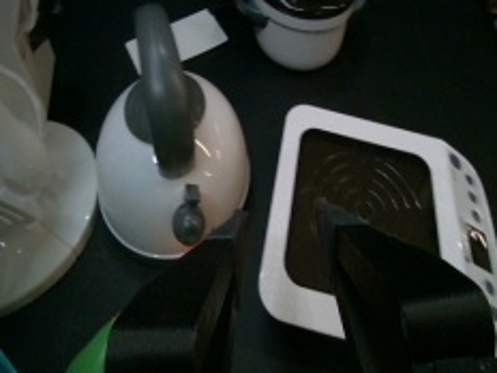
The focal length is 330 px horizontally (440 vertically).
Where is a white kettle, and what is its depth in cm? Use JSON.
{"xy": [159, 148], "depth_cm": 20.9}
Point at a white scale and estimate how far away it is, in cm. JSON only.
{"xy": [397, 213], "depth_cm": 27.0}
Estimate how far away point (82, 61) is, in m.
0.374
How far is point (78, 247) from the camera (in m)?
0.257
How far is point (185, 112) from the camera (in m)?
0.206
